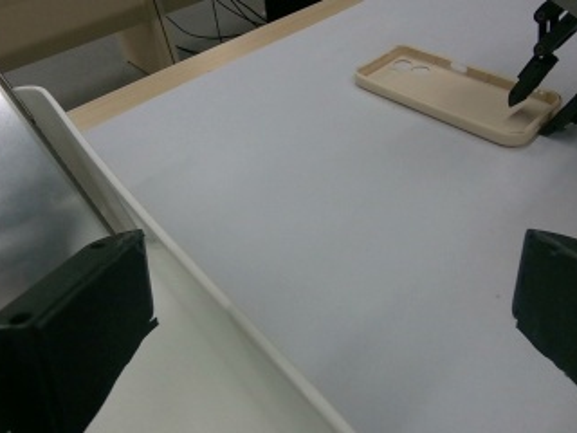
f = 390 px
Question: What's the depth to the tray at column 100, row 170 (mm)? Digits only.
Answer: 175

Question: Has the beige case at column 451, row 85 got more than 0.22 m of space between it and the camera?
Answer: Yes.

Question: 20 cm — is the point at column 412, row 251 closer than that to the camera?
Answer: No.

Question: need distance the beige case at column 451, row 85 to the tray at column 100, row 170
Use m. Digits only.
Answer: 0.323

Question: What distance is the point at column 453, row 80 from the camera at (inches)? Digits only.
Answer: 14.7

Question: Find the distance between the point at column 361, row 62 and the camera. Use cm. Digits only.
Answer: 41.5

